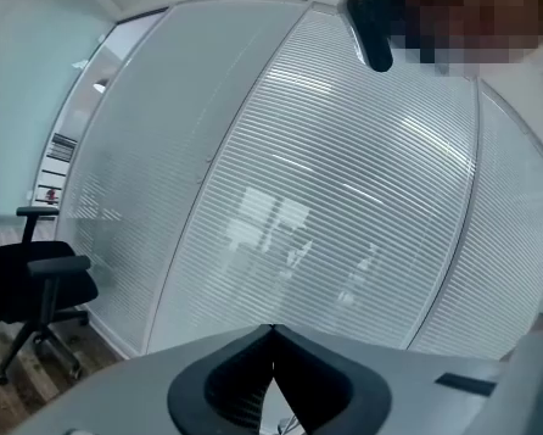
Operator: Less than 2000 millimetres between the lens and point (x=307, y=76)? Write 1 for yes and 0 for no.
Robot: 1
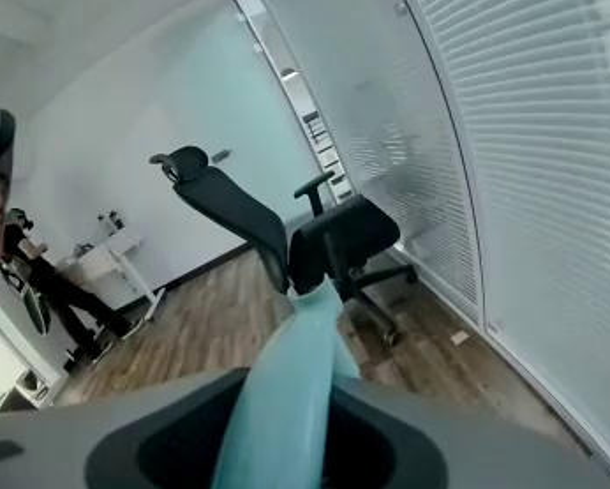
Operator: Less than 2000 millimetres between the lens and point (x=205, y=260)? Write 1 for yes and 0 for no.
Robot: 0
